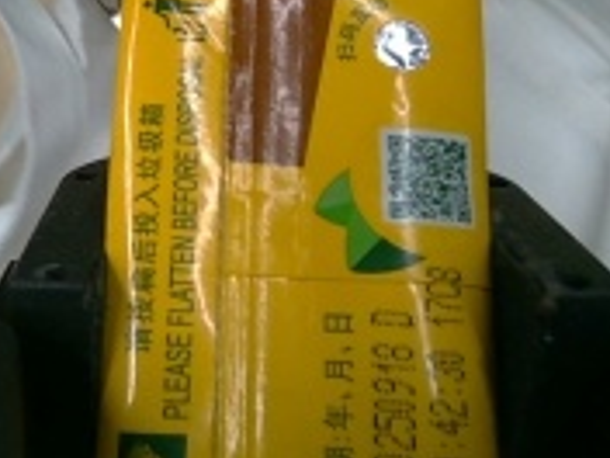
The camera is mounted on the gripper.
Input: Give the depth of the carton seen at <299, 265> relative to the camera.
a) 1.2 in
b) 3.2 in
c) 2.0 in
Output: b)
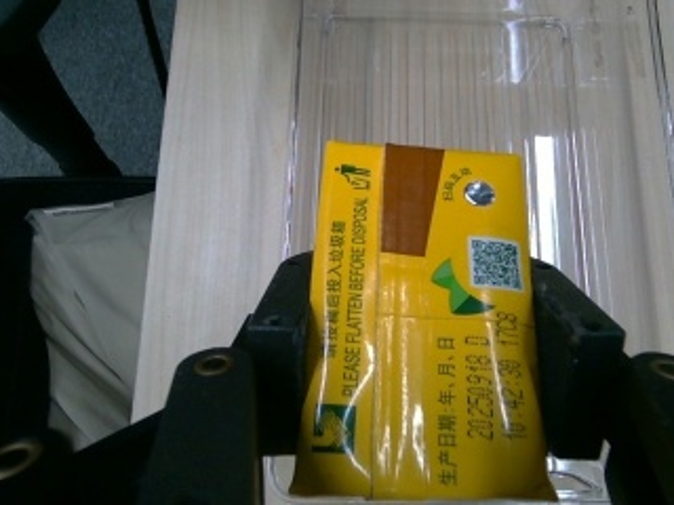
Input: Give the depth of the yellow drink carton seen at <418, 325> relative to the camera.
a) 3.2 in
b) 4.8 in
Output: a)
